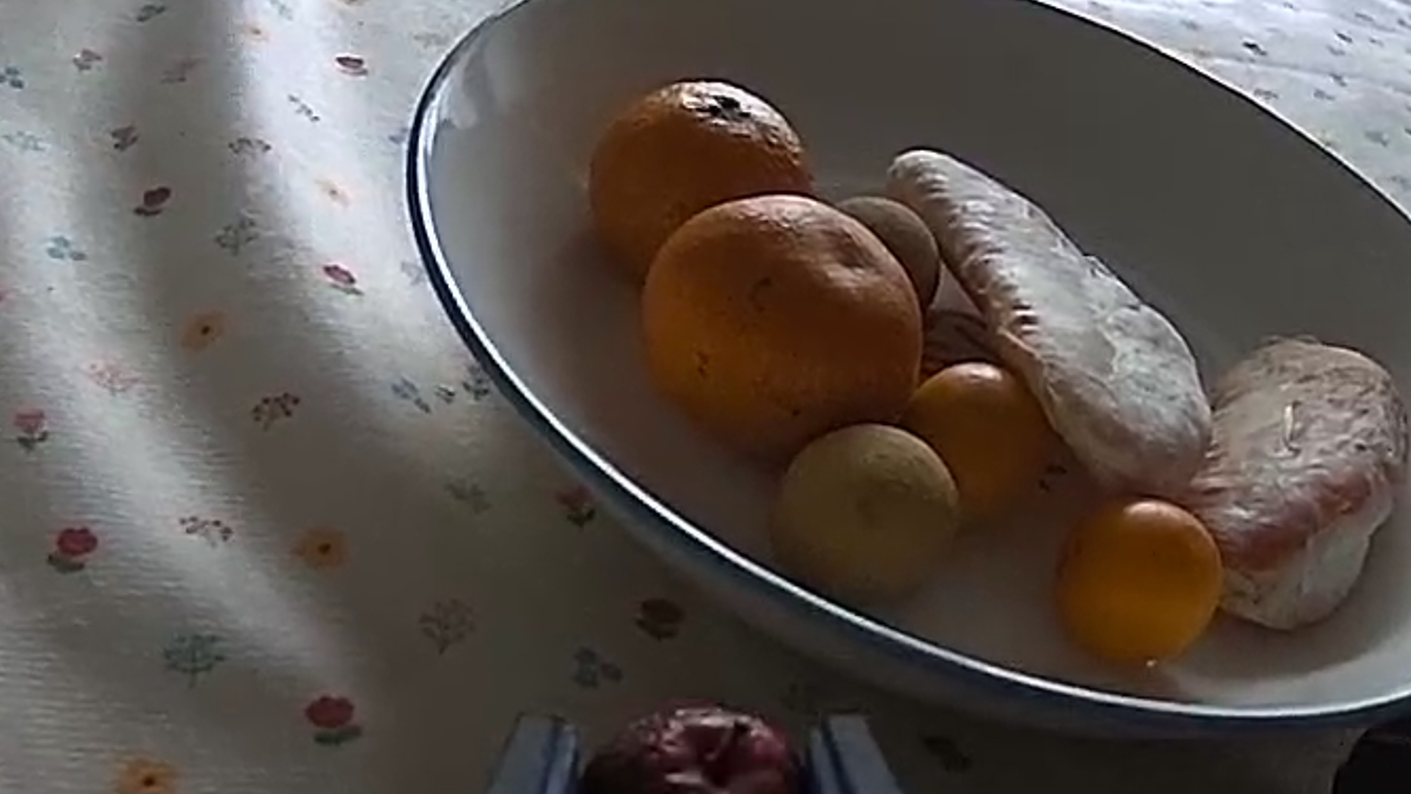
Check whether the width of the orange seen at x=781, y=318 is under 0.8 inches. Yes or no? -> No.
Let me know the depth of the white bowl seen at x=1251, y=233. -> 31.8 centimeters.
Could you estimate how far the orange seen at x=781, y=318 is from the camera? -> Somewhere near 23.2 centimeters.
